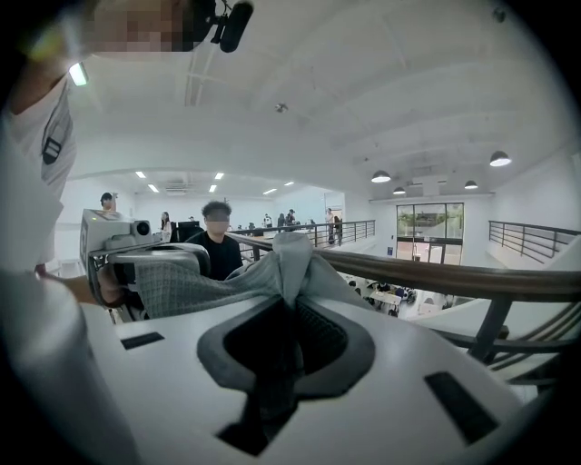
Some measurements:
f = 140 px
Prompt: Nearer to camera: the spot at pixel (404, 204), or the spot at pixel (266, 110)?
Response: the spot at pixel (266, 110)

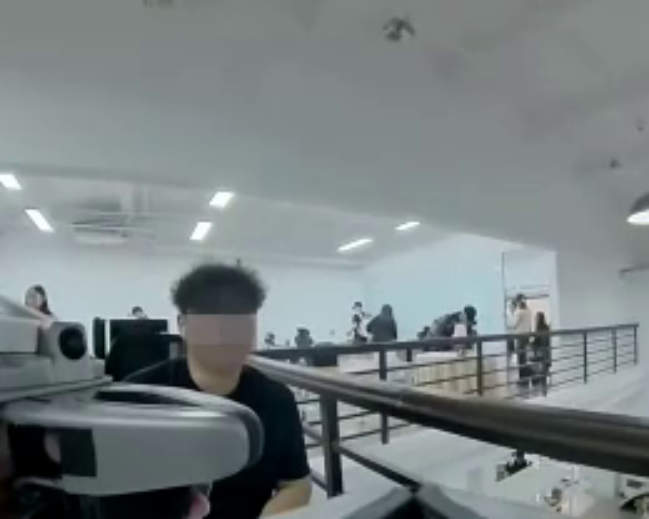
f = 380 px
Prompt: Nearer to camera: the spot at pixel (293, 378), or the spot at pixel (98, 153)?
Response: the spot at pixel (293, 378)

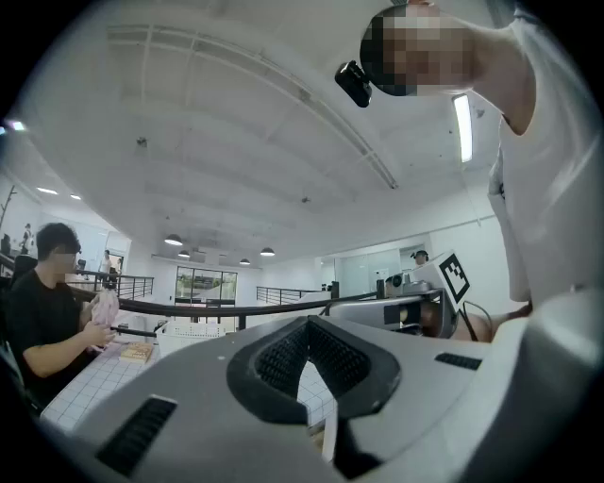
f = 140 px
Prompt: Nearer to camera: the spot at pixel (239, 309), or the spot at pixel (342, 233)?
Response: the spot at pixel (239, 309)

